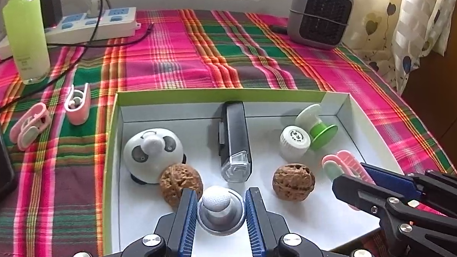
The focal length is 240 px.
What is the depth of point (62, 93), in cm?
21.6
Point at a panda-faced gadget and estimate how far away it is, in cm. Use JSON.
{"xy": [154, 153], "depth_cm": 16.2}
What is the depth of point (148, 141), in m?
0.163
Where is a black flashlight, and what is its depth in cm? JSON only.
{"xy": [234, 139], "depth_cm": 17.3}
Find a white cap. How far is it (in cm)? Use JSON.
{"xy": [294, 139], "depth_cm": 19.5}
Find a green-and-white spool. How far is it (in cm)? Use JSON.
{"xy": [318, 124], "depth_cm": 20.3}
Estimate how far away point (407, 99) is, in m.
0.805
